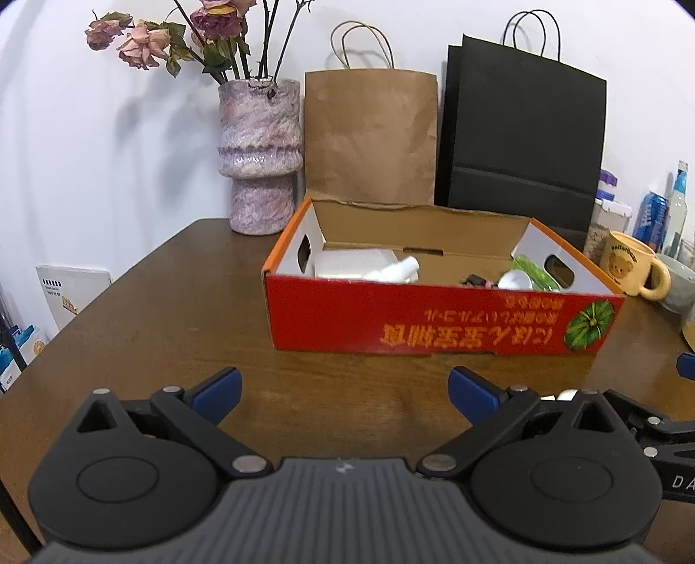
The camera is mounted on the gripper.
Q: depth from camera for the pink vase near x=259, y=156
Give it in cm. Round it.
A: 42 centimeters
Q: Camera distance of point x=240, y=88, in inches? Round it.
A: 14 inches
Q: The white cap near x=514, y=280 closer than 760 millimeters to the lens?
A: yes
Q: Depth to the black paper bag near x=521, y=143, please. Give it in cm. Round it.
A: 38 centimeters
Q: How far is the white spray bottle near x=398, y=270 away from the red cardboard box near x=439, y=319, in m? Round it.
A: 0.06 meters
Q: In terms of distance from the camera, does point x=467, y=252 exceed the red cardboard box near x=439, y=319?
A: yes
